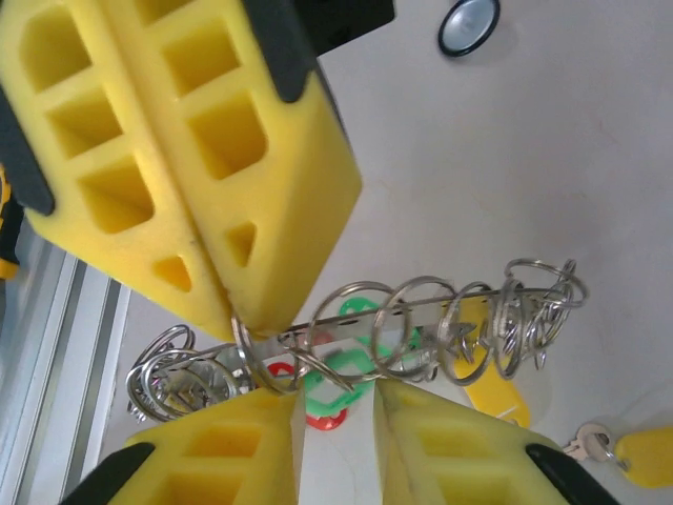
### Along the line the hand is pointing, how far ahead of the fingertips does the yellow tag at [646, 451] lie?
a. 3.6 centimetres b. 8.8 centimetres c. 5.7 centimetres
c.

### Lining up with the yellow tag at [646, 451] — what's the left/right and up/down move for the gripper?
a. right: 13.8 centimetres / down: 9.0 centimetres b. right: 13.8 centimetres / up: 9.0 centimetres c. left: 13.8 centimetres / up: 9.0 centimetres d. left: 13.8 centimetres / down: 9.0 centimetres
a.

